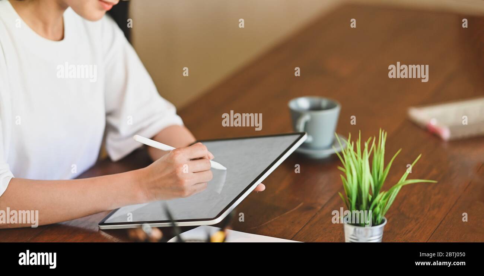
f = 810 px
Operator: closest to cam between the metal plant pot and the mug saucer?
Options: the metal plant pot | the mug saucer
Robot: the metal plant pot
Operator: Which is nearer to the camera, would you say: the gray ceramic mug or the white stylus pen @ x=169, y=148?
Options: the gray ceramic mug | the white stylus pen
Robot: the white stylus pen
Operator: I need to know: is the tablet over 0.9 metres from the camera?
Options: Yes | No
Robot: Yes
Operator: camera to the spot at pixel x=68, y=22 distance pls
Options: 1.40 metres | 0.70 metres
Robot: 1.40 metres
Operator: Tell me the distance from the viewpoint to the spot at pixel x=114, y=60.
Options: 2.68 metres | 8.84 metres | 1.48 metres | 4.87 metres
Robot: 1.48 metres
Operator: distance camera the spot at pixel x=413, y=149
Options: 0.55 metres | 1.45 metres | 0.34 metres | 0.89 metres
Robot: 1.45 metres
